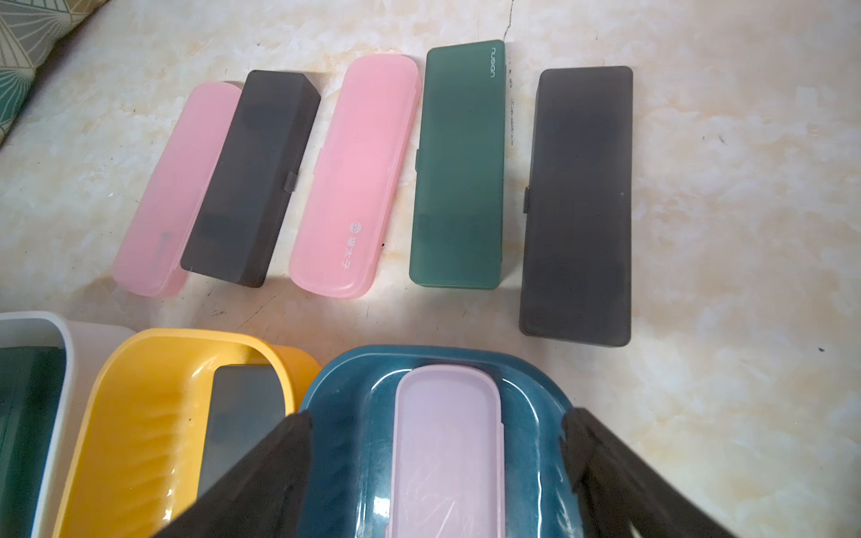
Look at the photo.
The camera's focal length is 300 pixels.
Question: Is the dark green case at (458, 162) thinner than 100 mm across?
Answer: yes

Question: what's the camera-frame offset from the pink case at (356, 176) to the dark green case at (458, 162) (left/right, up/down, forward/back)? Roughly is fine.
Answer: right: 91 mm, then up: 4 mm, then back: 24 mm

